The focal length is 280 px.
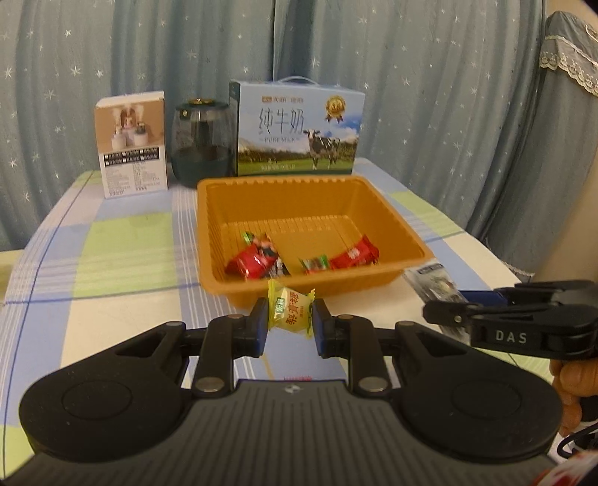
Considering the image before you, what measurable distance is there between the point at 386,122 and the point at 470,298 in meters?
0.77

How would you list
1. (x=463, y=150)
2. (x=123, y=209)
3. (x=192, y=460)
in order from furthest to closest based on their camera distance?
(x=463, y=150) → (x=123, y=209) → (x=192, y=460)

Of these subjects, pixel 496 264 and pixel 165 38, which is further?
pixel 165 38

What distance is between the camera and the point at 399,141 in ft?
2.83

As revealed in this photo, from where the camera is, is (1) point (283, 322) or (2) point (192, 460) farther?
(1) point (283, 322)

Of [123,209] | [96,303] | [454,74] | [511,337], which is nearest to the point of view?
[511,337]

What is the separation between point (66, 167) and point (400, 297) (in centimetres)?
85.2

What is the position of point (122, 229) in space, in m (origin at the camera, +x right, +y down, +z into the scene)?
(-0.270, -0.012, 0.387)

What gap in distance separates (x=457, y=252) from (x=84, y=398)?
522mm

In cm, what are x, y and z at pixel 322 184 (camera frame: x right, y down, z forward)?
(4.9, -8.4, 43.7)

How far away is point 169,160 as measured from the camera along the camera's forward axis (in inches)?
21.93

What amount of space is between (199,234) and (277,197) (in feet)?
0.53

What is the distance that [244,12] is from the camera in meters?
0.47

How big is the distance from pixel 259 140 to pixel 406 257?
0.35 metres

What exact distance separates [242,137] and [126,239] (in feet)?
0.93

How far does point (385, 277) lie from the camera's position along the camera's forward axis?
1.077 feet

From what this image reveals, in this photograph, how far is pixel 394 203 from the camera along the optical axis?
55.5cm

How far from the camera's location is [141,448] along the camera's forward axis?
3.6 centimetres

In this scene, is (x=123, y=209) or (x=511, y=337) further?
(x=123, y=209)

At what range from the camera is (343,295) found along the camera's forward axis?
1.099 feet

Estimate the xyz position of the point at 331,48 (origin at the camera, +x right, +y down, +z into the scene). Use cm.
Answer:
(10.9, -51.6, 63.1)

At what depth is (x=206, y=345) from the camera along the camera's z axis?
0.254ft

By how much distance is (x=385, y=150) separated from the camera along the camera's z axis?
34.73 inches
